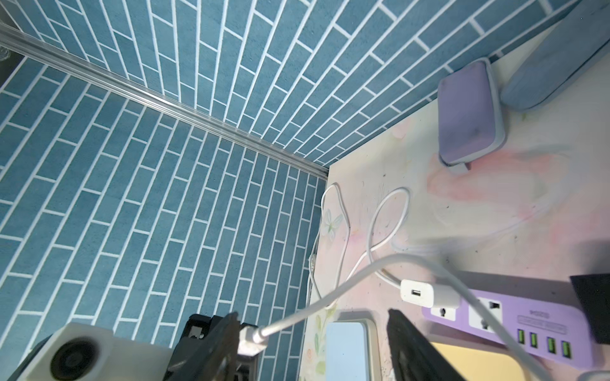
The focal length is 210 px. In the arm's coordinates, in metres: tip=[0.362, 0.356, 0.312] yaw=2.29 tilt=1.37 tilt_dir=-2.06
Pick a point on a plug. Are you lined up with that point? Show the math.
Plug: pixel (424, 294)
Where the gripper would land if it went straight down: (562, 357)
Offset right in the picture ≈ -0.077 m
Offset up in the picture ≈ 0.064 m
Picture right, in the arm's axes = (cos(yaw), sin(yaw)) = (cos(2.29), sin(2.29)) = (-0.659, 0.752)
Picture up, in the arm's axes = (-sin(yaw), cos(yaw)) = (-0.752, -0.659)
Move = offset right × picture right + offset up × picture up = -0.077 × (-0.659, 0.752) + 0.064 × (-0.752, -0.659) = (0.003, -0.100) m
Goal = tip + move = (0.362, 0.356) + (0.003, -0.100) = (0.365, 0.256) m
Length of the move = √(0.003² + (-0.100)²) = 0.100 m
Lined up (within 0.02 m)? 0.100 ≥ 0.02, so no
